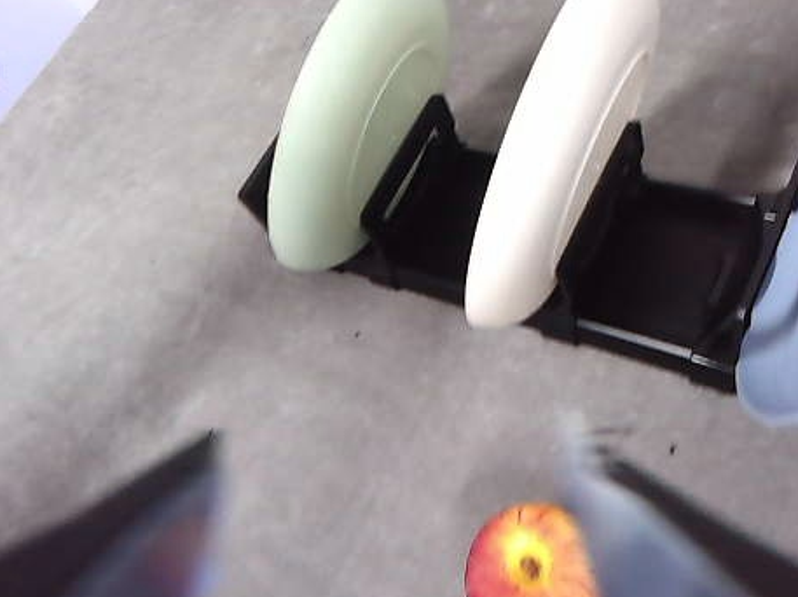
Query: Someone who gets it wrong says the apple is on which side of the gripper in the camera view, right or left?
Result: Left
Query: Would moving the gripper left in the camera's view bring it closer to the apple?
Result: No
